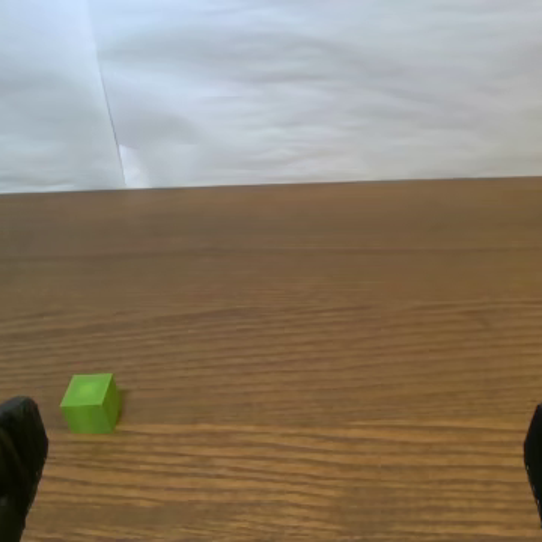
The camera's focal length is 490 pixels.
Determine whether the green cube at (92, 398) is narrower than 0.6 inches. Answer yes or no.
No

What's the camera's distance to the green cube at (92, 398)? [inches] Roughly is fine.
12

